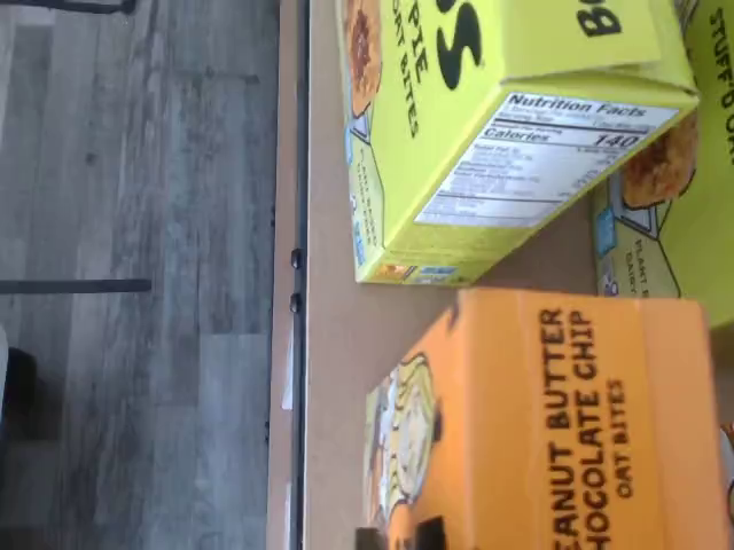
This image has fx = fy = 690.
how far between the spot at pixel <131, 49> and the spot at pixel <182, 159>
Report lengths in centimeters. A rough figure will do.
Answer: About 21 cm
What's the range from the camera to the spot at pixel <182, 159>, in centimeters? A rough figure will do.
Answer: About 105 cm
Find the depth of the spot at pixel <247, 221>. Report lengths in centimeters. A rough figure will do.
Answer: About 103 cm
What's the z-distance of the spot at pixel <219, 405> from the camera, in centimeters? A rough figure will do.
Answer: About 95 cm
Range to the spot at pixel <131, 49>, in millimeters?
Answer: About 1089 mm
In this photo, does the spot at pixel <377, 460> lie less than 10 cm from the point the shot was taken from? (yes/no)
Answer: No
